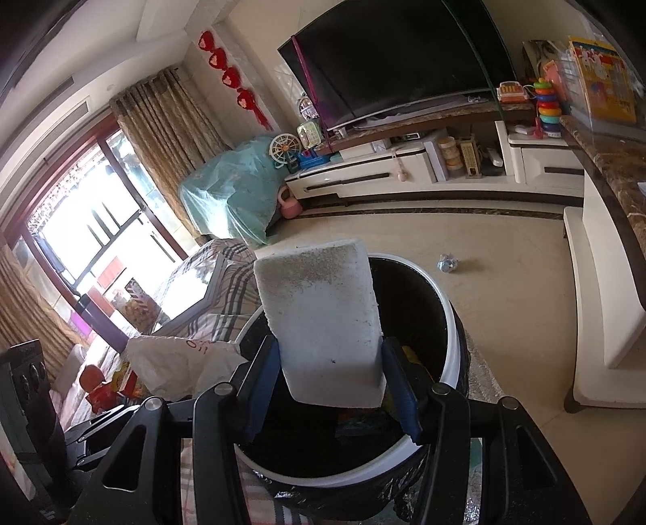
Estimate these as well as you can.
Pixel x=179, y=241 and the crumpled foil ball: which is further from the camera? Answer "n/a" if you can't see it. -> Measured from the camera, the farther of pixel x=179, y=241 and the crumpled foil ball is pixel x=179, y=241.
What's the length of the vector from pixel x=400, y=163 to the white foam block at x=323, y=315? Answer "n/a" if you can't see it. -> The real-world distance between pixel x=400, y=163 and the white foam block at x=323, y=315 is approximately 49.2 inches.
